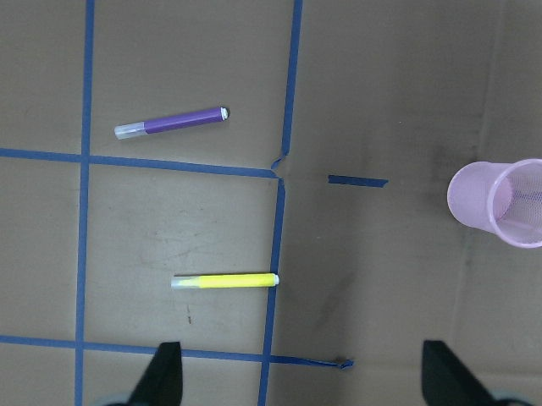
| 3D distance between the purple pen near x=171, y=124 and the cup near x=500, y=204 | 407mm |
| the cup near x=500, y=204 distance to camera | 476mm |
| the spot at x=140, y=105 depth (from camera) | 468mm |
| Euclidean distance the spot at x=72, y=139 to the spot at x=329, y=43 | 329mm |
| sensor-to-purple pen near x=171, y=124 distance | 462mm |
